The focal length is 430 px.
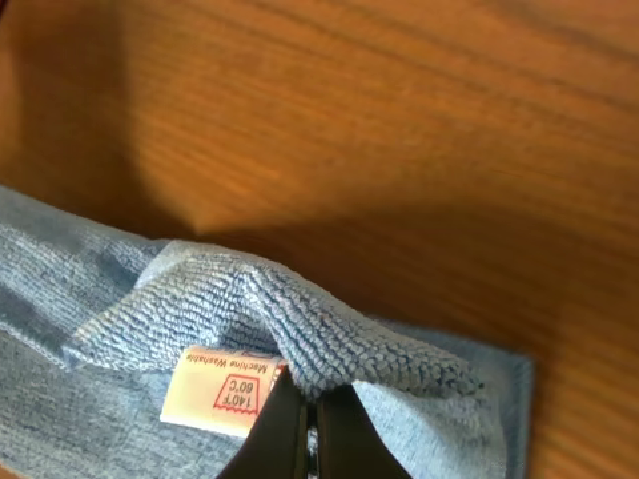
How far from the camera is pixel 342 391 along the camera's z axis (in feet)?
0.253

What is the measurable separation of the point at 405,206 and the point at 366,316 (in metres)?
0.045

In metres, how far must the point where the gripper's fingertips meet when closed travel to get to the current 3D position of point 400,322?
0.076

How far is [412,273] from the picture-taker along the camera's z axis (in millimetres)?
164

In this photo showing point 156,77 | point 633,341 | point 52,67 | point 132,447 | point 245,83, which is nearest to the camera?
point 633,341

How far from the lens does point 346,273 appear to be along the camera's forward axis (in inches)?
6.80

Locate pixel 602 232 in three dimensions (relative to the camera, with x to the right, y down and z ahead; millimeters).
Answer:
(93, -2, 144)

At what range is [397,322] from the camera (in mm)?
163

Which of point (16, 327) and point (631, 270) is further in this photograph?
point (16, 327)

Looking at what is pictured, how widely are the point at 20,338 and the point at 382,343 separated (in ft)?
0.585

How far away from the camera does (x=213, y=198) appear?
19.9cm

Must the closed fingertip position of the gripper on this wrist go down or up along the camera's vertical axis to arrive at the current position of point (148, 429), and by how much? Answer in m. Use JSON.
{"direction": "down", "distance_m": 0.045}

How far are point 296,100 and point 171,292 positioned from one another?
0.328 feet

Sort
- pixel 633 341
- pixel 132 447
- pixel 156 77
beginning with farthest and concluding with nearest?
pixel 156 77 > pixel 132 447 > pixel 633 341

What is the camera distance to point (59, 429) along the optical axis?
0.184 meters

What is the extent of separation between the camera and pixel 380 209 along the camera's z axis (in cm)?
17.2

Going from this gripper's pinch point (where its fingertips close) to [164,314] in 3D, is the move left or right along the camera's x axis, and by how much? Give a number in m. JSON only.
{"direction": "left", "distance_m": 0.050}

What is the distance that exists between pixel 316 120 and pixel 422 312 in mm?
91

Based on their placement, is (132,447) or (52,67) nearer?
(132,447)

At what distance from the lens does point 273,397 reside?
0.248 ft

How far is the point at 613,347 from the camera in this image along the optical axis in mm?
139

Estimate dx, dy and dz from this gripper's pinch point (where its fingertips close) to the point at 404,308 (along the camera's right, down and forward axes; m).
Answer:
(0.035, -0.009, 0.068)

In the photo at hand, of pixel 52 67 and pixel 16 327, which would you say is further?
pixel 52 67

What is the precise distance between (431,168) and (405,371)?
0.093 metres

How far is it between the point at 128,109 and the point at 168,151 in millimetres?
39

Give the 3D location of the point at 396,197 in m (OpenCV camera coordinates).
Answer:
(0.030, -0.016, 0.170)

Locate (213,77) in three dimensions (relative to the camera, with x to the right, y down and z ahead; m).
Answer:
(-0.052, -0.079, 0.209)
